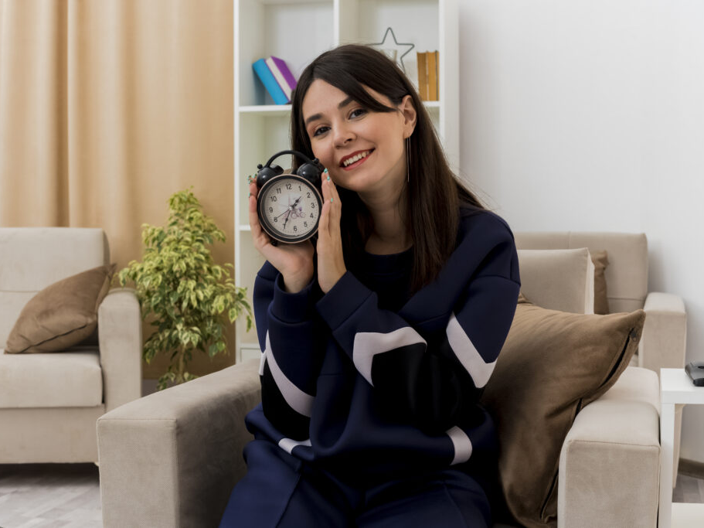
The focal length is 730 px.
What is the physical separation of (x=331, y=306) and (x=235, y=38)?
2.34 m

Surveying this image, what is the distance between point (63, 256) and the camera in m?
3.16

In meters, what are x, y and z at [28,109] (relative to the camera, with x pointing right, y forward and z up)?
(-1.65, 3.75, 0.79)

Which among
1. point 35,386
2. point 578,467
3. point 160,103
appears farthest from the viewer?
point 160,103

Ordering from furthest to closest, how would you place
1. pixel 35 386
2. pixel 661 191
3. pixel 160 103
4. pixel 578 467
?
pixel 160 103 → pixel 661 191 → pixel 35 386 → pixel 578 467

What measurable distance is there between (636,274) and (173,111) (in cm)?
232

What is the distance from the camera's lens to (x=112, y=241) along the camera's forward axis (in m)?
3.73

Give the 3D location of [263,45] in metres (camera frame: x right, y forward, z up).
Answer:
(-0.43, 3.56, 1.06)

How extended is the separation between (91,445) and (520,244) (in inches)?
72.1

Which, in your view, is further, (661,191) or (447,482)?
(661,191)

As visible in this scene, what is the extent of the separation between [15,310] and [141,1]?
1.66 metres

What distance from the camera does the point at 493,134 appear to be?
11.2ft

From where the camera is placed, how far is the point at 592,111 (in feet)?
10.6

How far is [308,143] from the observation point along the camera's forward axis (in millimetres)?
1389

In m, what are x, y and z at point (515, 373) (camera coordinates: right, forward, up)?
(0.30, 1.36, -0.20)

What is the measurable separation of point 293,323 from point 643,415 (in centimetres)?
60

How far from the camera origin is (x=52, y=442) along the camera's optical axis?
2.63 meters

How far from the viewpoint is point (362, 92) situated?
1.27m

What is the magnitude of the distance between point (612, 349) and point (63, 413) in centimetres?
205

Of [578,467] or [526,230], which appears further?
[526,230]

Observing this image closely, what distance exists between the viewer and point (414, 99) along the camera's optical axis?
135 cm

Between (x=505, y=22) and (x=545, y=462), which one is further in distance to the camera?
(x=505, y=22)

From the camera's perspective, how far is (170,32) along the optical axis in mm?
3680
